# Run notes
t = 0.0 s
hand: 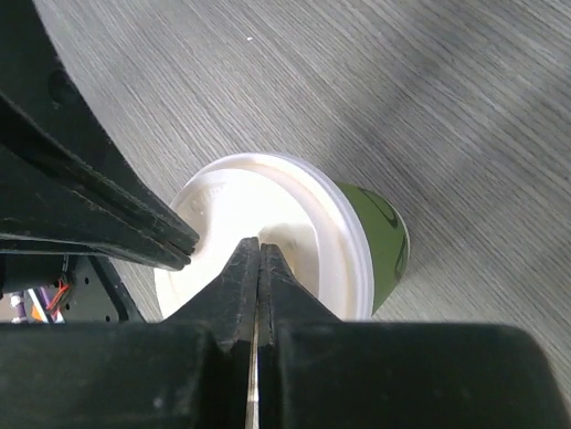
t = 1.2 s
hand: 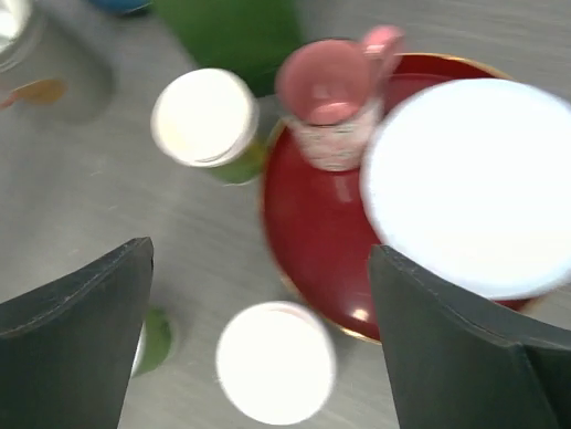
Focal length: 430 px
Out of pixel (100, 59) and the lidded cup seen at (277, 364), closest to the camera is the lidded cup seen at (277, 364).
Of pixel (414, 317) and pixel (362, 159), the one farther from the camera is pixel (362, 159).
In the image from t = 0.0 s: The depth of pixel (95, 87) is 363 mm.
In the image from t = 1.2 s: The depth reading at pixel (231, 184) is 494 mm.
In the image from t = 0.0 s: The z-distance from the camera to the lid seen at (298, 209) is 138 mm.
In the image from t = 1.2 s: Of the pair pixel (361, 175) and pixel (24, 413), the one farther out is pixel (361, 175).
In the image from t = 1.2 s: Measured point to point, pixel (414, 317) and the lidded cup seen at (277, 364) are 236 mm apart.
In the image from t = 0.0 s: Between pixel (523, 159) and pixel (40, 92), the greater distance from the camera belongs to pixel (523, 159).
